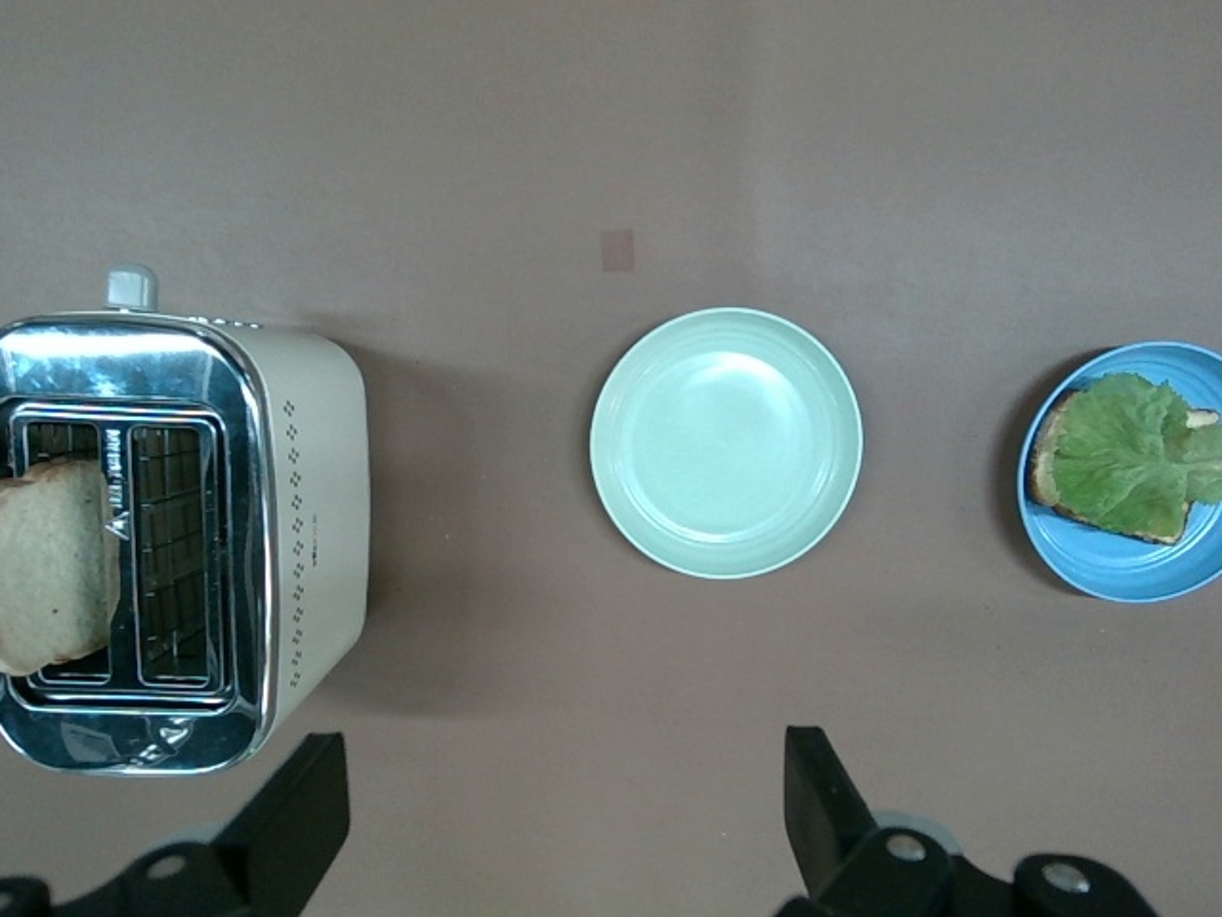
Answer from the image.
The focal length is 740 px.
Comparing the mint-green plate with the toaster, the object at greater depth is the mint-green plate.
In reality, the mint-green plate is 19.9 centimetres wide.
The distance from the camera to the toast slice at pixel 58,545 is 37.4 centimetres.
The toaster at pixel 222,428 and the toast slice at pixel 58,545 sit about 10.3 centimetres from each other.
